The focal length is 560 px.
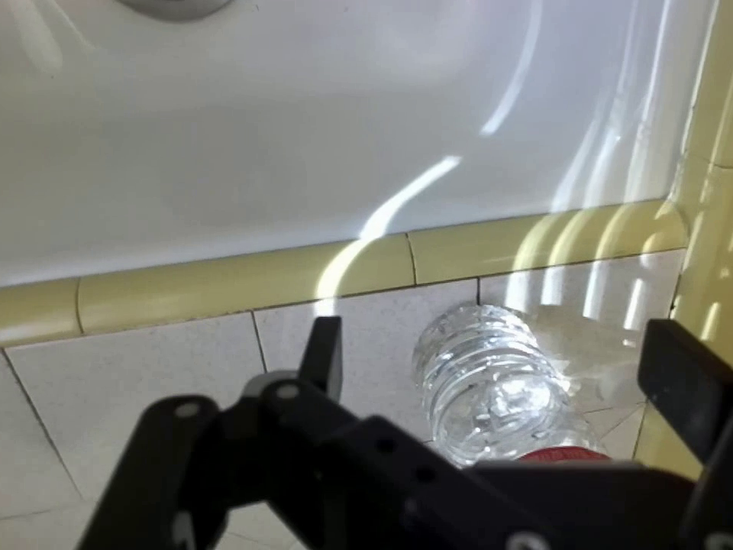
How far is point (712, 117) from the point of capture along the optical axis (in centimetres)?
24.6

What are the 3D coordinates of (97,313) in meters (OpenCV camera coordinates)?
(-0.120, 0.017, 0.255)

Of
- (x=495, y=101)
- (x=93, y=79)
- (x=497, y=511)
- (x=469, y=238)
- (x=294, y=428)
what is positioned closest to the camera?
(x=497, y=511)

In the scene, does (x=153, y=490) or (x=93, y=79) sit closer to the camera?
(x=153, y=490)

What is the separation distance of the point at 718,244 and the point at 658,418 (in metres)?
0.119

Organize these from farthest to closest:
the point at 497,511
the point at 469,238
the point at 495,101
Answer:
the point at 469,238 > the point at 495,101 > the point at 497,511

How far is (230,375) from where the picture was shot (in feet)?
0.914

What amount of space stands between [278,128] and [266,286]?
0.234ft

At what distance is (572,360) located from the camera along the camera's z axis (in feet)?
1.002

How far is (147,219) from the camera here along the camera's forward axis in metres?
0.254

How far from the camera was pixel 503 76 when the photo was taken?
24.2 cm

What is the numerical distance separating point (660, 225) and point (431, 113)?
129 mm

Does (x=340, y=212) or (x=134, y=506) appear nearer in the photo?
(x=134, y=506)

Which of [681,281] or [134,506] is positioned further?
[681,281]

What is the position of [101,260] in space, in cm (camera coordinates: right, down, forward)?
(-12.2, -0.7, 26.2)

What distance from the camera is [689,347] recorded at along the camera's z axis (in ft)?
0.441

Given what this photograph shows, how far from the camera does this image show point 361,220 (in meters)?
0.268

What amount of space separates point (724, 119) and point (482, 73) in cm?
10.9

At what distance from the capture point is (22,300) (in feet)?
0.843

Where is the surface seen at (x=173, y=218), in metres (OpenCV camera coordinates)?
(-0.087, -0.026, 0.255)

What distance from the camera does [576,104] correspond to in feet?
0.831

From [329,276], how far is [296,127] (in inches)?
2.70

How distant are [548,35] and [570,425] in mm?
164
